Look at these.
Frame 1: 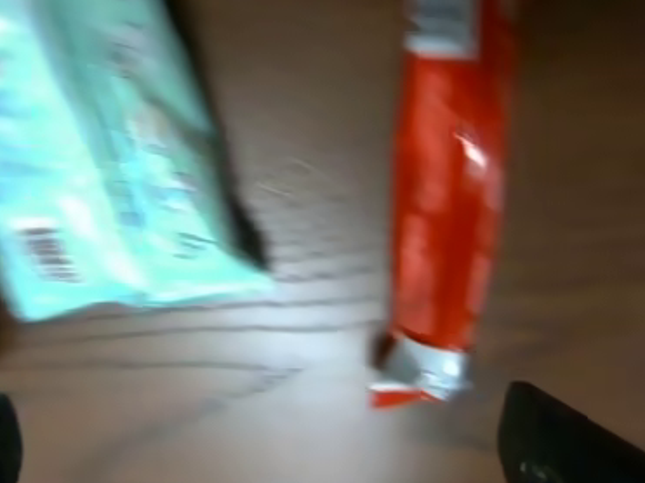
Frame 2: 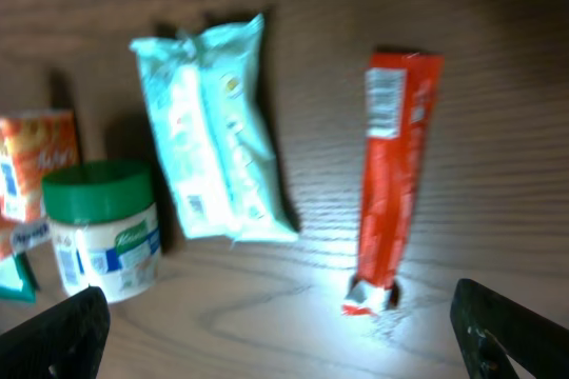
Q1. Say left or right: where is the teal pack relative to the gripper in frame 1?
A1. left

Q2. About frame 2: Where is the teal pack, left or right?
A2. left

